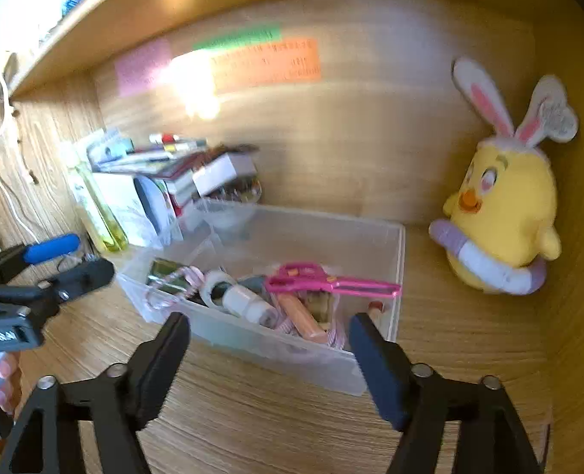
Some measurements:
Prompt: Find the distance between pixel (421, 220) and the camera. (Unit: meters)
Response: 0.385 m

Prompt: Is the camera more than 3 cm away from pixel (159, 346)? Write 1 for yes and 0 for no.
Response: 1

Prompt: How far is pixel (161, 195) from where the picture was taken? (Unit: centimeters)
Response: 36.2 cm

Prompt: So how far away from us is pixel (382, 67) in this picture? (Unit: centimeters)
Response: 27.9 cm

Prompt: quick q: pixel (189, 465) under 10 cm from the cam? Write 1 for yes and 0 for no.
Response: 0

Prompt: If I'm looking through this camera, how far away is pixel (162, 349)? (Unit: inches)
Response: 3.0 in

